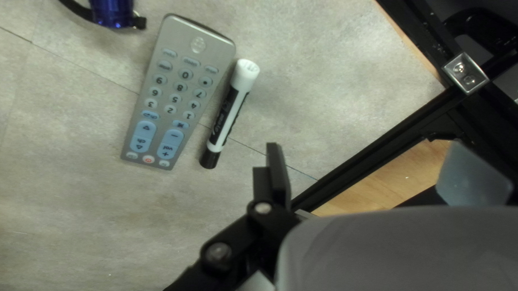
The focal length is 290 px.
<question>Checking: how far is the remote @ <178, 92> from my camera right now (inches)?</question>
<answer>Relative to the camera, the remote @ <178, 92> sits at a depth of 8.4 inches.</answer>
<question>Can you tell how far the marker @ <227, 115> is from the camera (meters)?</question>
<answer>The camera sees the marker @ <227, 115> at a depth of 0.245 meters.</answer>
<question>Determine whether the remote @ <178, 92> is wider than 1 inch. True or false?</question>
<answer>true</answer>
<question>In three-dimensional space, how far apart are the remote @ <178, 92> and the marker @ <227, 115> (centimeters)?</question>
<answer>The vector from the remote @ <178, 92> to the marker @ <227, 115> has a length of 4.8 centimeters.</answer>
